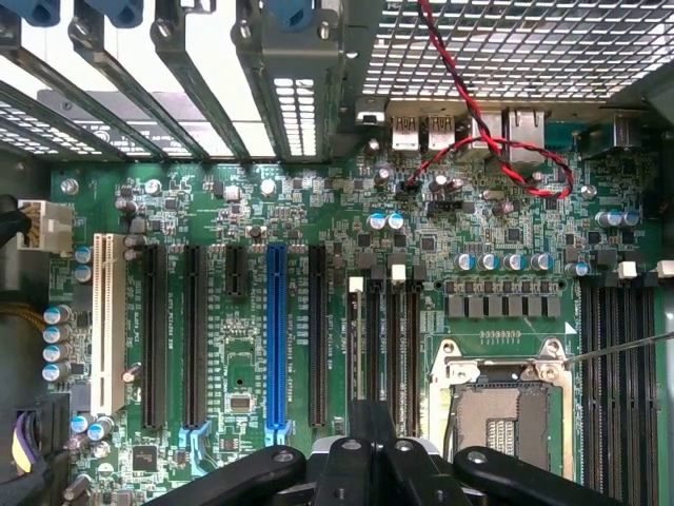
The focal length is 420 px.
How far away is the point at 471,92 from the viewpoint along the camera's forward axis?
0.590 ft

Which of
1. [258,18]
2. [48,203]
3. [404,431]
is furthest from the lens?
[404,431]

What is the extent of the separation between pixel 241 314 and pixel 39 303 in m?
0.099

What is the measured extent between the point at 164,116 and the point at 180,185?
0.210ft

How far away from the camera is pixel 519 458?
215mm

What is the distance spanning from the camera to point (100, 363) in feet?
0.641

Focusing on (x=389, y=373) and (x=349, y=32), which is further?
(x=389, y=373)

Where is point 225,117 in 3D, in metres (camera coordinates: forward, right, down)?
(0.156, -0.042, -0.053)

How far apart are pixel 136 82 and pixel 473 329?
0.611ft

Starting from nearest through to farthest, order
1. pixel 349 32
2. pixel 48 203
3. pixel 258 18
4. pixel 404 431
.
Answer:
pixel 258 18 → pixel 349 32 → pixel 48 203 → pixel 404 431

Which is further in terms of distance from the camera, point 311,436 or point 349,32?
point 311,436

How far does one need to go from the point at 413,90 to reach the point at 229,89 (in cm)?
8.2

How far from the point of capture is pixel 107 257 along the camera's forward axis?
196 mm

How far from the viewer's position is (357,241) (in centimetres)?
21.7

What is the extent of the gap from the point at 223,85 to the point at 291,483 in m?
0.114

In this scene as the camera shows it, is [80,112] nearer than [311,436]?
Yes

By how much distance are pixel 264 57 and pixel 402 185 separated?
11.0 centimetres

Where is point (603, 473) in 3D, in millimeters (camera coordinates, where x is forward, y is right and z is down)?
(218, 142, 115)

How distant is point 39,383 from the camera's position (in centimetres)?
20.4

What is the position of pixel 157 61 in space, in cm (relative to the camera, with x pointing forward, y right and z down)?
(11.4, -5.0, -5.5)

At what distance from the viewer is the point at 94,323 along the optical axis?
0.195 m

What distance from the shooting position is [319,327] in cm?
20.5

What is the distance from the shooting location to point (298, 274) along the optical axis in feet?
0.707
